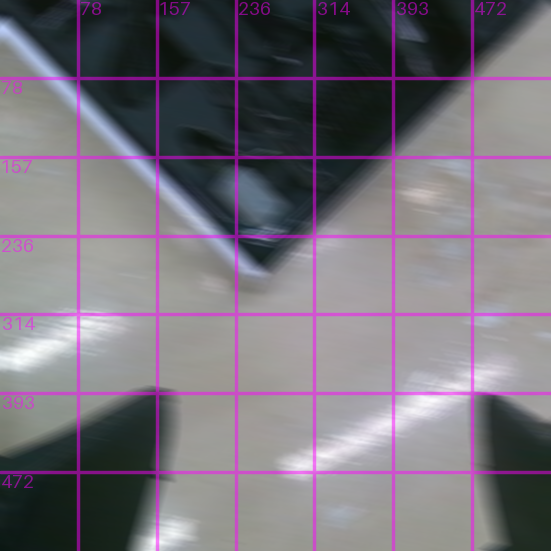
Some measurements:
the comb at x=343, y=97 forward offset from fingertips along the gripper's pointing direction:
20cm
